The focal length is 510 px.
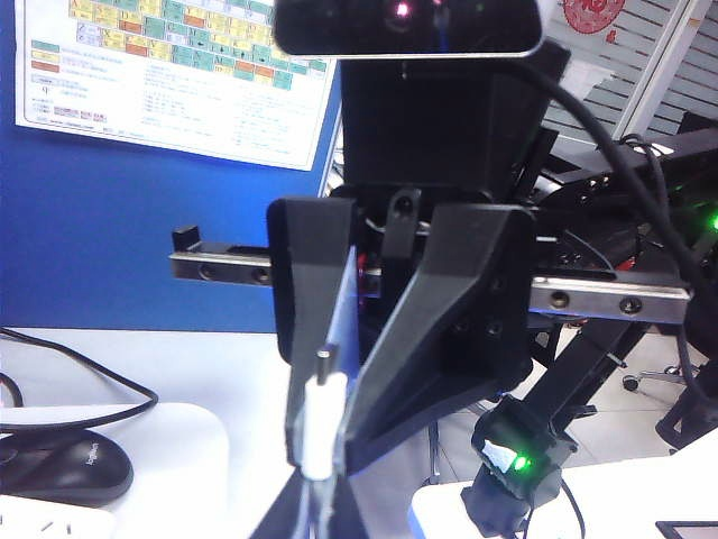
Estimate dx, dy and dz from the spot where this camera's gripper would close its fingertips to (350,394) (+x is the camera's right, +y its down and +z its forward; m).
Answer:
(0.005, -0.010, 0.018)

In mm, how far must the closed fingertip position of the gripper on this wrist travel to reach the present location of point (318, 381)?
17

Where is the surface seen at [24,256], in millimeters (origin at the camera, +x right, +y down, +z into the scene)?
(-307, -13, 455)

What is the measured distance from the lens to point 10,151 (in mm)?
391

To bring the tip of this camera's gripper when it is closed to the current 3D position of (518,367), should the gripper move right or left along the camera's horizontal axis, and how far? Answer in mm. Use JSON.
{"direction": "right", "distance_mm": 53}

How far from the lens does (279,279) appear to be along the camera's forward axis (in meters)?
0.149

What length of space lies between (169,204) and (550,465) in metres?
0.395

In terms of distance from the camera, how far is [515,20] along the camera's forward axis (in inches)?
4.97

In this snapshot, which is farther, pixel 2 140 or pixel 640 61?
pixel 640 61

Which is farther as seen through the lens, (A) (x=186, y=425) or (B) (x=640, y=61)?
(B) (x=640, y=61)

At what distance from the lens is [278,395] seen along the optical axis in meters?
0.540

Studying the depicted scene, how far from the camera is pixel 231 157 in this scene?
1.466 ft

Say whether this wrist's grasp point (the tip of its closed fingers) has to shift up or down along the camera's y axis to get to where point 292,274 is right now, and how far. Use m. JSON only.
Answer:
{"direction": "up", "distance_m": 0.037}

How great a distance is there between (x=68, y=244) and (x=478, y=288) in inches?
17.12

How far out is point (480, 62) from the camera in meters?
0.147

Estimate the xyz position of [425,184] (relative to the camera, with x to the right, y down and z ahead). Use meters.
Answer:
(0.019, -0.028, 0.168)

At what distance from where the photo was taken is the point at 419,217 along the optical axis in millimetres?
160

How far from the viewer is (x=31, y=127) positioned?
38.7 cm

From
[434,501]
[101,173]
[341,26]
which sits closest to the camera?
[341,26]

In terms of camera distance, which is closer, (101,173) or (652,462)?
(101,173)

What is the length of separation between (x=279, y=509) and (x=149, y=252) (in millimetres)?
442

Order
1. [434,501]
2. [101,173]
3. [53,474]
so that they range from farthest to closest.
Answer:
[434,501], [101,173], [53,474]

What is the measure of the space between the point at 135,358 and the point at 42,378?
82 mm

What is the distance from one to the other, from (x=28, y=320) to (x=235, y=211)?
0.241 meters

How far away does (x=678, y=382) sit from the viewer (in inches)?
82.35

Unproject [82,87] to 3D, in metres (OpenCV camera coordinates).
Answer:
(-0.216, -0.138, 0.386)

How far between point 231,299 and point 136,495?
8.40 inches
